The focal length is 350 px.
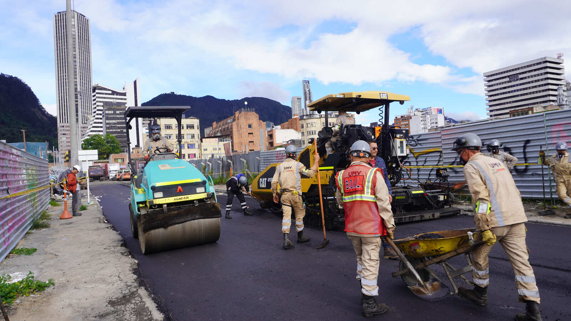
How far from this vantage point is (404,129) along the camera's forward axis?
25.2 ft

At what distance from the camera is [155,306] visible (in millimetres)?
4020

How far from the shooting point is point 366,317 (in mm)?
3531

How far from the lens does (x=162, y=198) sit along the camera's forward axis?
19.7 feet

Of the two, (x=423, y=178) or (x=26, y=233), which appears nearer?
(x=26, y=233)

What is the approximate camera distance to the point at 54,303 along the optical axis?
4199mm

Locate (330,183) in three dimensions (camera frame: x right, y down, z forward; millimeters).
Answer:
(951, 478, 7367)

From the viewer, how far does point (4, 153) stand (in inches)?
281

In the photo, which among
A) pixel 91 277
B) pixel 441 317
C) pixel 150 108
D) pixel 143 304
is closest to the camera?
pixel 441 317

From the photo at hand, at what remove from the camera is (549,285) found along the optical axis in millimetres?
4043

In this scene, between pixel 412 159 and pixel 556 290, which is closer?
pixel 556 290

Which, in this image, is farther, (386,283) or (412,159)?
(412,159)

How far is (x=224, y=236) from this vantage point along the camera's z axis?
767 centimetres

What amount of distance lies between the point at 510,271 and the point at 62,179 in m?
23.0

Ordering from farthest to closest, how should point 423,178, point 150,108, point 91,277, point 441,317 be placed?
point 423,178
point 150,108
point 91,277
point 441,317

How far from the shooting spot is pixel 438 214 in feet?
25.9

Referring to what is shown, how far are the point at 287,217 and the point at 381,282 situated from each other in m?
2.38

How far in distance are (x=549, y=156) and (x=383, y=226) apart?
7933mm

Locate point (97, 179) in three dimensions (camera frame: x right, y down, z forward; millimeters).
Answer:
(-28583, 2850, 53188)

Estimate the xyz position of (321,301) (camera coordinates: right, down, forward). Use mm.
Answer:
(406, 1599, 3961)

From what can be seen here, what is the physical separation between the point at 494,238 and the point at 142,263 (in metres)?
5.20

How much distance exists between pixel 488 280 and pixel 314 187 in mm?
4605

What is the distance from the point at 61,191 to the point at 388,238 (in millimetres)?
18198
